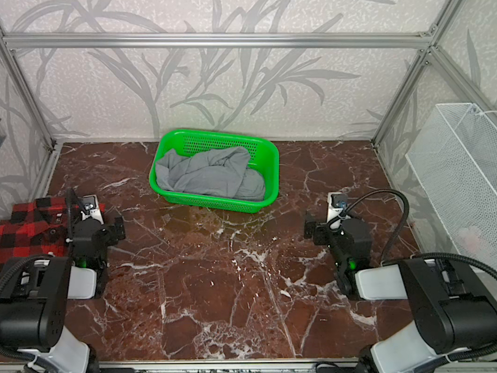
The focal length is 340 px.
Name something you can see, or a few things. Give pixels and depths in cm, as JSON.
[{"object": "green plastic basket", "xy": [219, 171], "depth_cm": 109.3}, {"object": "grey long sleeve shirt", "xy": [223, 172], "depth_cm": 109.2}, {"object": "pink item in wire basket", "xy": [468, 235], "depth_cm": 76.0}, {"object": "red black plaid folded shirt", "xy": [40, 226], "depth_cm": 91.6}, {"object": "white wire mesh basket", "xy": [478, 209], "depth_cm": 81.7}]
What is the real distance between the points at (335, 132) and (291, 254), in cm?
55.1
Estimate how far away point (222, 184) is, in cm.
106.7
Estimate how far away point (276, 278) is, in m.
0.926
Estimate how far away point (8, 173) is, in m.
1.038
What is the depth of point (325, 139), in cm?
127.8
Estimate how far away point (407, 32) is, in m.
0.978
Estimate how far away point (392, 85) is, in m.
1.119
